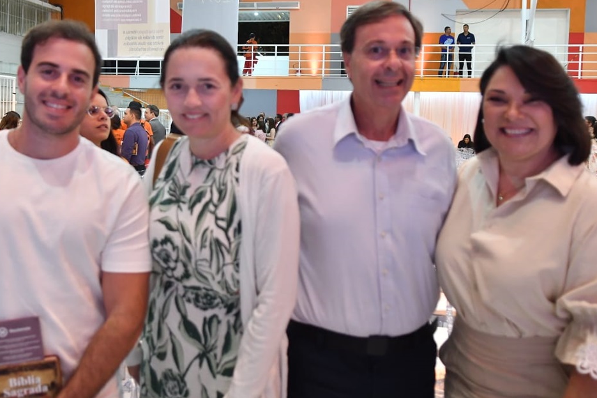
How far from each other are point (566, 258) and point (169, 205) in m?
0.96

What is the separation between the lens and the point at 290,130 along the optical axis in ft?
5.98

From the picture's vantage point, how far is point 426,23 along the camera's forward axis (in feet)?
53.5

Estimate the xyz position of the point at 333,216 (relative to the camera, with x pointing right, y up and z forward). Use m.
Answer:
(0.09, -0.05, 1.69)

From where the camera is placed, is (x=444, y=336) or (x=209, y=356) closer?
(x=209, y=356)

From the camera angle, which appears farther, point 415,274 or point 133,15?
point 133,15

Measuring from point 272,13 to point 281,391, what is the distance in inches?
662

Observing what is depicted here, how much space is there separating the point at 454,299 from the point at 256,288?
0.53 meters

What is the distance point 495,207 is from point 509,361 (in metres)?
0.38

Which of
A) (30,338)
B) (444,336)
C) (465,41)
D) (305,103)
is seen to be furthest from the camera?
(305,103)

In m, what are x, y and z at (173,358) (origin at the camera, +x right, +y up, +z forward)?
(-0.31, -0.40, 1.57)

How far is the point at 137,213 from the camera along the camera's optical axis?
149cm

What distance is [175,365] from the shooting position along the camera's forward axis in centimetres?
157

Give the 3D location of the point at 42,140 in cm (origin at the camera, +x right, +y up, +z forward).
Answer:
(-59, 14, 143)

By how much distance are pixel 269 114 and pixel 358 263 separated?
15.0 metres

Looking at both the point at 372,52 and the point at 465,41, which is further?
the point at 465,41

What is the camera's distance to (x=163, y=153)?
1.87 meters

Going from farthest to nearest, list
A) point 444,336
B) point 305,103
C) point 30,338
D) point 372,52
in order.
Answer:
point 305,103 > point 444,336 > point 372,52 > point 30,338

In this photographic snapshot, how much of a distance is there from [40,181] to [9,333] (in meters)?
0.34

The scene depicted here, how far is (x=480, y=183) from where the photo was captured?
67.4 inches

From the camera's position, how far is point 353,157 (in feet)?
5.69

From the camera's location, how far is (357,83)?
173cm

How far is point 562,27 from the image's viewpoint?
1638cm
